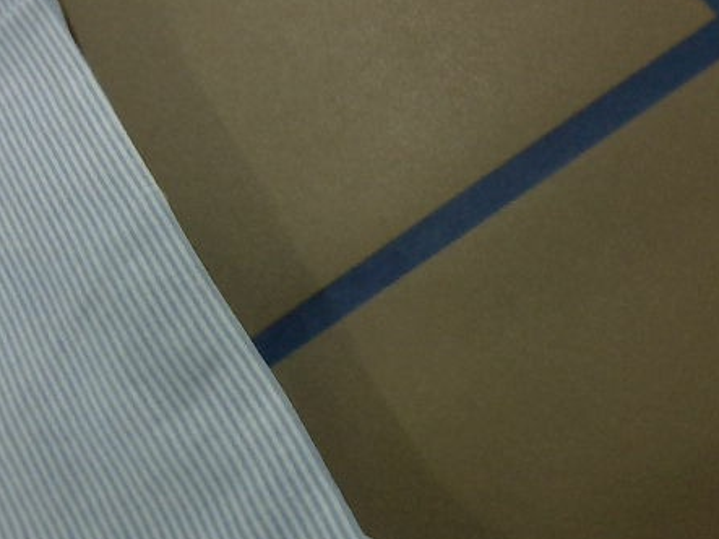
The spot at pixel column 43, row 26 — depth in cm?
approximately 22.7 cm
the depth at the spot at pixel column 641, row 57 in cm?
approximately 20.1 cm
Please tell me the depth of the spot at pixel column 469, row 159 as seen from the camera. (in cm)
approximately 20.3 cm
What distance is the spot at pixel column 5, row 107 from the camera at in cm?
approximately 22.4 cm
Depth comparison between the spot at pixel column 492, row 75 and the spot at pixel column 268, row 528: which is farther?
the spot at pixel column 492, row 75
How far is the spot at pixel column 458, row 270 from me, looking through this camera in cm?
approximately 19.5 cm
